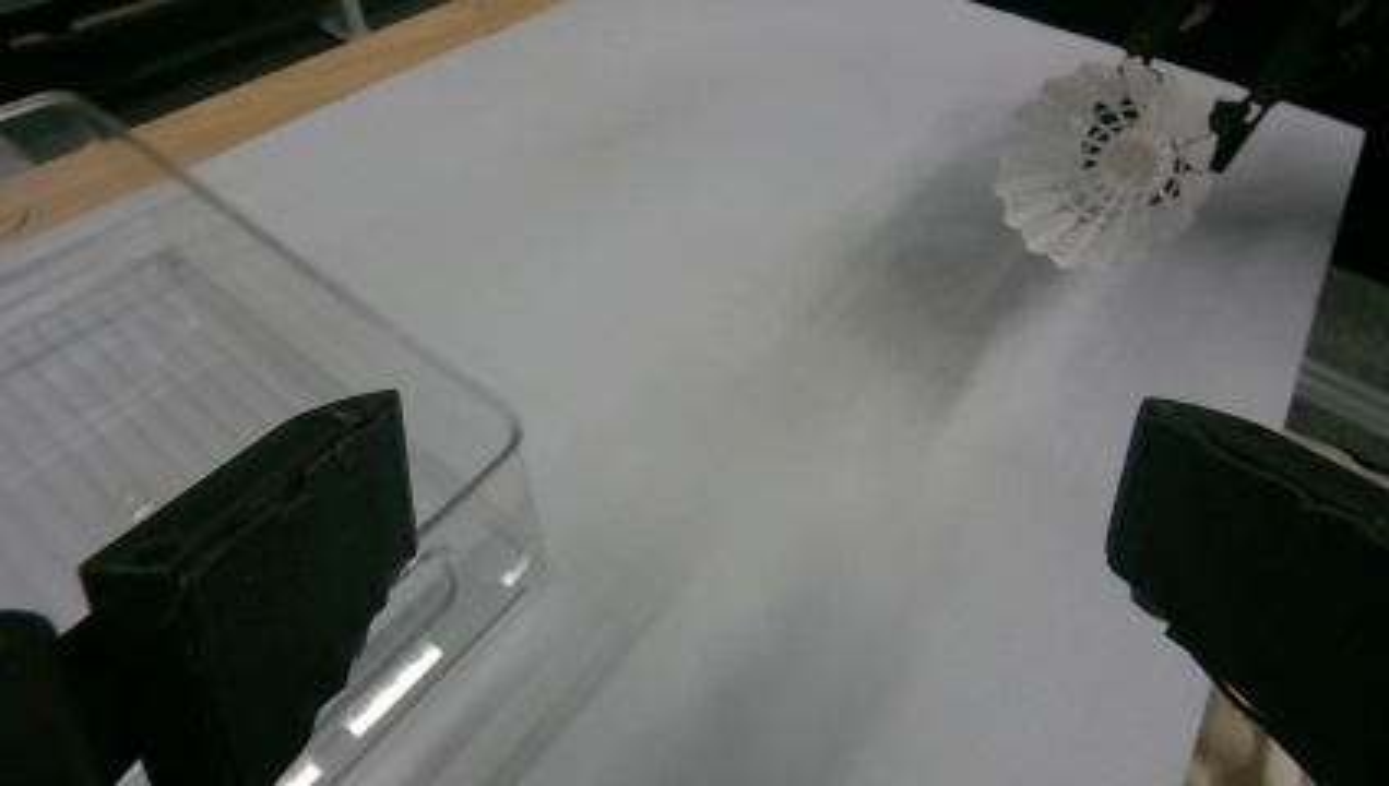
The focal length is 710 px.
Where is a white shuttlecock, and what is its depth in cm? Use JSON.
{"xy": [1105, 175], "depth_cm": 25.2}
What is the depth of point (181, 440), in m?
0.266
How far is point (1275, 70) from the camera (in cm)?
24.3
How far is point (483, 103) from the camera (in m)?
0.422
